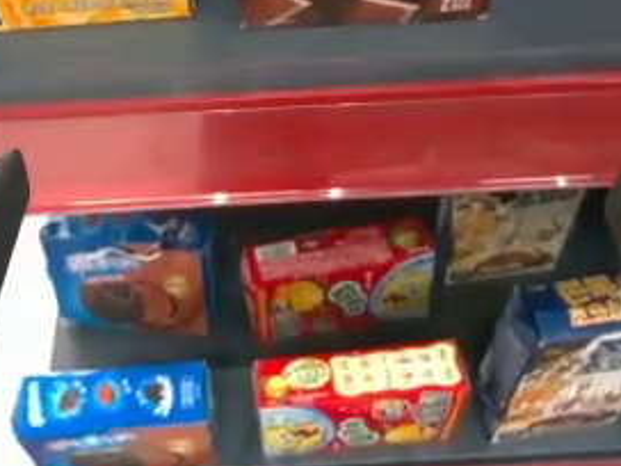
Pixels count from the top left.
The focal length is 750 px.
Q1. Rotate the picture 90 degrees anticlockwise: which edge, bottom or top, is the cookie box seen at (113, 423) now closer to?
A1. bottom

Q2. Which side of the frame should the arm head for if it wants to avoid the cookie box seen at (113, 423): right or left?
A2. right

